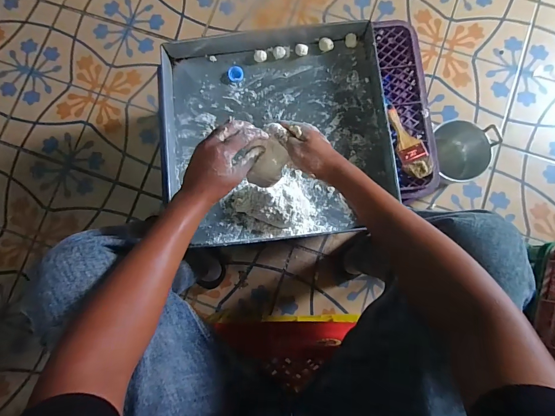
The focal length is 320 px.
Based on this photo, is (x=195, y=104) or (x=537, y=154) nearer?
(x=195, y=104)

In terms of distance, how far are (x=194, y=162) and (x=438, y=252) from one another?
0.351 metres

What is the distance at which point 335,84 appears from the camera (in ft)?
2.354

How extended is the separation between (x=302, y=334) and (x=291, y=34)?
75.7 cm

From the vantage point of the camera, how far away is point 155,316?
0.395m

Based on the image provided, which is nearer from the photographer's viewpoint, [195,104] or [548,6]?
[195,104]

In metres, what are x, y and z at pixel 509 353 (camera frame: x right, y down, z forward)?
(0.208, 0.131, 0.284)

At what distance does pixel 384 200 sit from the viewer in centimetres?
41.9

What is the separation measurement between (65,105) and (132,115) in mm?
211

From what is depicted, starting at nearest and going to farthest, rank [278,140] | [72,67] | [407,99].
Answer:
[278,140] < [407,99] < [72,67]

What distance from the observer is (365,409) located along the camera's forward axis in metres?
0.442

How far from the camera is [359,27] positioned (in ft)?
2.300

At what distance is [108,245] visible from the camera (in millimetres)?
439

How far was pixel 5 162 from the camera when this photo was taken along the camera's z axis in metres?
0.983

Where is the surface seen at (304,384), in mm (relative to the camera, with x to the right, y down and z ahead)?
(41, 270, 488)

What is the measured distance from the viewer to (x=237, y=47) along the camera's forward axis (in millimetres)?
727

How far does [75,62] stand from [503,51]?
4.541ft

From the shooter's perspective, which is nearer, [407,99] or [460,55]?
[407,99]

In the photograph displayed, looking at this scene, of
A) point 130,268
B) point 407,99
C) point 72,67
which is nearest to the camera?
point 130,268

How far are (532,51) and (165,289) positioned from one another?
1294 mm

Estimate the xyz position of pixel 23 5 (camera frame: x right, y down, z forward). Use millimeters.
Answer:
(-841, -670, 1061)

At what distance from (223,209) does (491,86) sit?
0.940 meters

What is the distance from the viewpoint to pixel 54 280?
390 mm
